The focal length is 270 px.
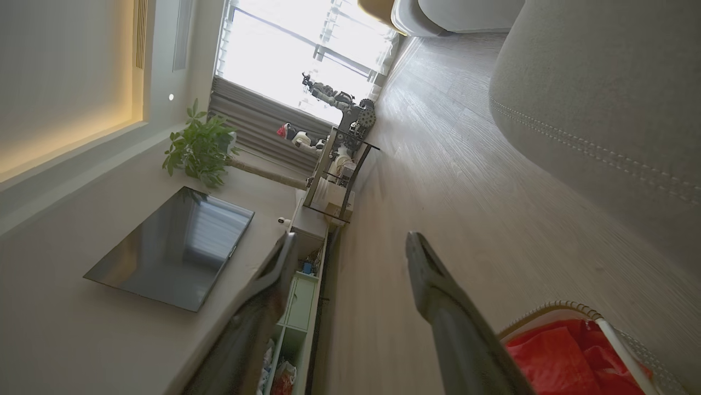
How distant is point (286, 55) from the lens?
3612 millimetres

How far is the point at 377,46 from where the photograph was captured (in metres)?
3.477

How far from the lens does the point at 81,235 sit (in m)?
2.157

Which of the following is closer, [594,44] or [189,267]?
[594,44]

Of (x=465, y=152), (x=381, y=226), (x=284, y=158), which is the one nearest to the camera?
(x=465, y=152)

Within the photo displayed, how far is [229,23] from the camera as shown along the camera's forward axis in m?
3.474

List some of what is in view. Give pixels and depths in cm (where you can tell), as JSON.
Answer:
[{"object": "plant", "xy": [200, 145], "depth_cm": 348.2}, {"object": "dark screen", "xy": [175, 247], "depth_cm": 225.4}, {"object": "metal rack", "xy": [339, 181], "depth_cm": 295.3}, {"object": "basket", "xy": [548, 306]}, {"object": "low cabinet", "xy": [298, 306], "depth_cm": 190.5}]

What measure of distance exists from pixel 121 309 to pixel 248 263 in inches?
35.74

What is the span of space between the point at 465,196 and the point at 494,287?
13.67 inches

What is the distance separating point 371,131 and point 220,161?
1.946m

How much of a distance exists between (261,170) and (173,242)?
130.8 centimetres

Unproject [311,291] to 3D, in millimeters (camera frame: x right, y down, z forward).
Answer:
(-285, 697, 2040)

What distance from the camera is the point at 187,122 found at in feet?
12.543

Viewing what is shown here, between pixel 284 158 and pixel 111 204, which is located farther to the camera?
pixel 284 158

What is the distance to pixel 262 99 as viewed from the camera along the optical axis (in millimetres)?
3753

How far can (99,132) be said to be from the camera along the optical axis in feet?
8.854

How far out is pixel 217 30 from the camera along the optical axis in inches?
132.72

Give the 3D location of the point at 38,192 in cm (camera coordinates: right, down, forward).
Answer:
(-256.8, -4.4, 216.0)
